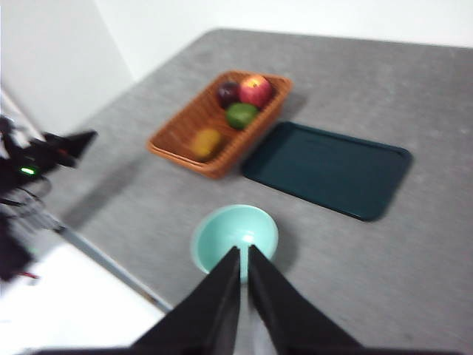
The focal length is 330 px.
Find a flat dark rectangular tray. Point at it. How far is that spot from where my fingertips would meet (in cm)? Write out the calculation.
Where the fingertips would meet: pixel (245, 256), depth ≈ 12.3 cm
Flat dark rectangular tray: pixel (327, 168), depth ≈ 58.4 cm
Ahead = object depth − fingertip depth = 58.4 − 12.3 = 46.1 cm
Right of the fingertips ≈ 14.8 cm
Down from the fingertips ≈ -4.3 cm
Distance = √(ahead² + right² + down²) = √(46.1² + 14.8² + (-4.3)²) = 48.6 cm
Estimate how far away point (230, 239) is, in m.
0.518
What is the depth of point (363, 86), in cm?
72.4
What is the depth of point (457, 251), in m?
0.441
